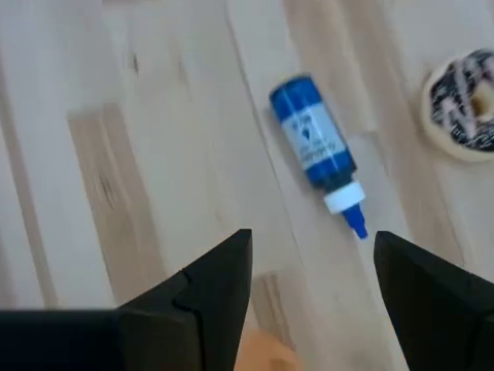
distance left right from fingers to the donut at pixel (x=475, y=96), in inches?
5.3 in to the right

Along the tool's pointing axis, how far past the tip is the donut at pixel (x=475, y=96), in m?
0.161 m

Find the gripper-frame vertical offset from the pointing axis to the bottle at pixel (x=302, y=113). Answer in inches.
0.9 in up

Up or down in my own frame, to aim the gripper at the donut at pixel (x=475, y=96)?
up

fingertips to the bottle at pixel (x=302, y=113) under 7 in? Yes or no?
yes

